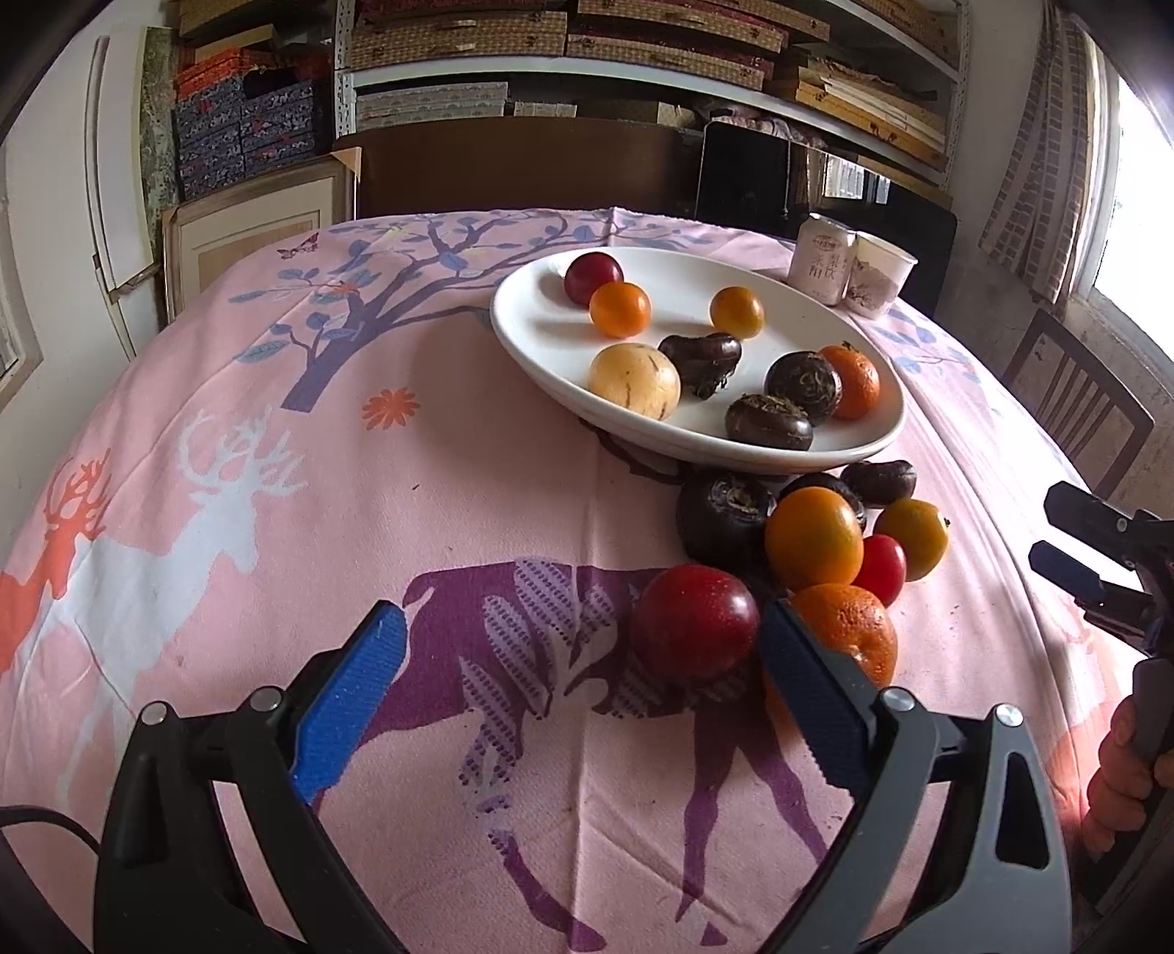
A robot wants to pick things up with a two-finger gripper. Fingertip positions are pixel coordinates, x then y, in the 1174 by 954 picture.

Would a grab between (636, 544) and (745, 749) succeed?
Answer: Yes

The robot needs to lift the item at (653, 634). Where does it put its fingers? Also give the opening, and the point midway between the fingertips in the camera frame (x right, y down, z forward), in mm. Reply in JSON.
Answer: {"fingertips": [[605, 596], [759, 693]], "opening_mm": 60, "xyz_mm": [32, 52, 134]}

